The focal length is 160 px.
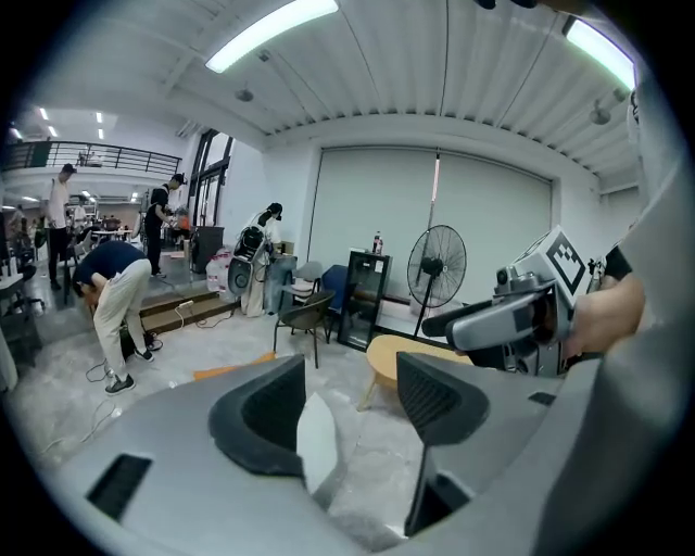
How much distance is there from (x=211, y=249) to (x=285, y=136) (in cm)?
228.8

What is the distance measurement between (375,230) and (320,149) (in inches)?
62.40

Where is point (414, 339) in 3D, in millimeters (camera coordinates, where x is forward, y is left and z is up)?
(1659, -729, -704)

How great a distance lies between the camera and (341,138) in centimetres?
185.1

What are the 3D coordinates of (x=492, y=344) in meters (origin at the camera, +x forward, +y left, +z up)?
(0.100, -0.115, -0.055)

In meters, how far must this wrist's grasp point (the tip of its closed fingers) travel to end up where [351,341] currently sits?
1.70

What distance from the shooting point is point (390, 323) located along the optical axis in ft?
6.60

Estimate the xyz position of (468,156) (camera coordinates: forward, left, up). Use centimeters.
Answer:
(150.2, -151.5, 149.6)

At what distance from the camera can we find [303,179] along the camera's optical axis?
2.16 m

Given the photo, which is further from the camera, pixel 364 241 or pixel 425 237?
pixel 364 241

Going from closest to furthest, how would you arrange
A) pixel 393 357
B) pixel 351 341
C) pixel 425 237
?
pixel 393 357 < pixel 425 237 < pixel 351 341

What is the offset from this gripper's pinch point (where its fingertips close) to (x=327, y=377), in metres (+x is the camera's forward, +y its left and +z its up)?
(1.120, 0.180, -0.799)

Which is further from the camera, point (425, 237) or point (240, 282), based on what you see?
point (240, 282)

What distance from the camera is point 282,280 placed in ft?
6.93

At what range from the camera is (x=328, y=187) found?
2.26m

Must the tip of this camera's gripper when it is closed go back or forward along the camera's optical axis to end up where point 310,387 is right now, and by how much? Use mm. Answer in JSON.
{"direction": "forward", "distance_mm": 986}

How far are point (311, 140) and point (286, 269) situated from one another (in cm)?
199.0

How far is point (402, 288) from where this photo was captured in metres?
2.11

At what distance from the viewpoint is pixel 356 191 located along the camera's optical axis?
2124 mm

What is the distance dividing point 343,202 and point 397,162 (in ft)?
3.04

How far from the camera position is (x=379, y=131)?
1654 mm

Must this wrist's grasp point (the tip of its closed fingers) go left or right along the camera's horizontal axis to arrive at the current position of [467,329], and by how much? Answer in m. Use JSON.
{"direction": "right", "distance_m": 0.089}

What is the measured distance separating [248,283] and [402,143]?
2.65m

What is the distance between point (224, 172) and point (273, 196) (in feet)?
8.99

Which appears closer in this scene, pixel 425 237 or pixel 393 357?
pixel 393 357

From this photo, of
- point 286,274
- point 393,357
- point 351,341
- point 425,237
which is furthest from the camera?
point 286,274

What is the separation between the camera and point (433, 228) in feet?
4.39
